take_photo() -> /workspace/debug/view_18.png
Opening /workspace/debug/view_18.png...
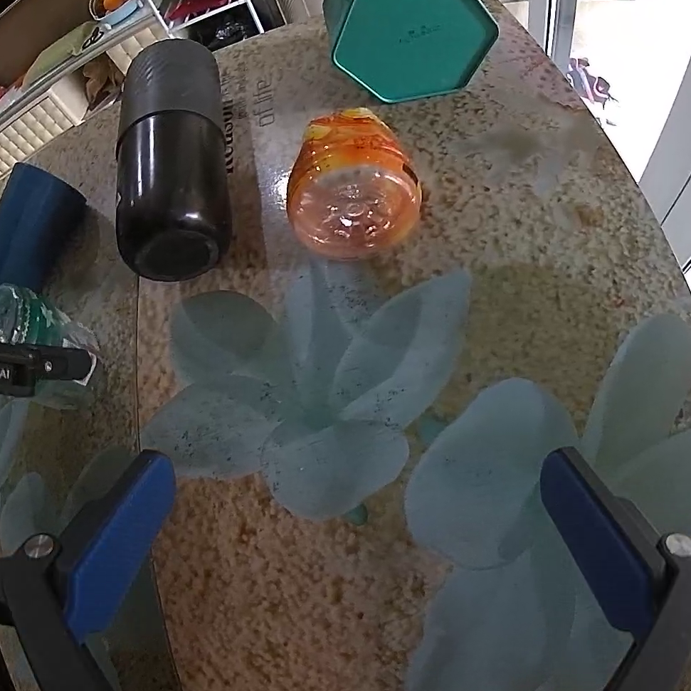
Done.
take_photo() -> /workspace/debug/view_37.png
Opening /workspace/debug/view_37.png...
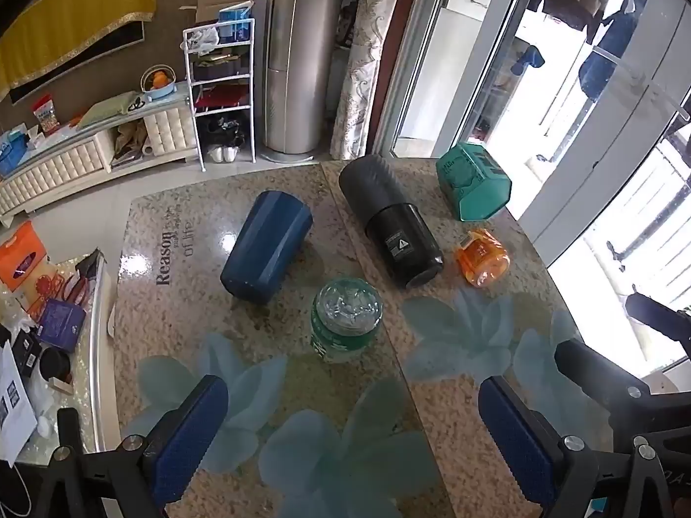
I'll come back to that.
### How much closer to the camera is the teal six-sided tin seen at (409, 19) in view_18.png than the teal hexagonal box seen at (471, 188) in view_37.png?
185 millimeters.

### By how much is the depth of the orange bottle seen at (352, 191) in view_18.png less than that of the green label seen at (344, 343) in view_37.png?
67 millimeters.

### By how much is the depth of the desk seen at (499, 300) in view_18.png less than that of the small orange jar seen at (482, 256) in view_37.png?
137 millimeters.

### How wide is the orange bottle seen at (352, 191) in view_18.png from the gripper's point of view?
Approximately 61 millimeters.

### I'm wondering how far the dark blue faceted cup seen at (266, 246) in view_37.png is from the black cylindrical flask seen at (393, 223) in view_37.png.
Approximately 142 millimeters.

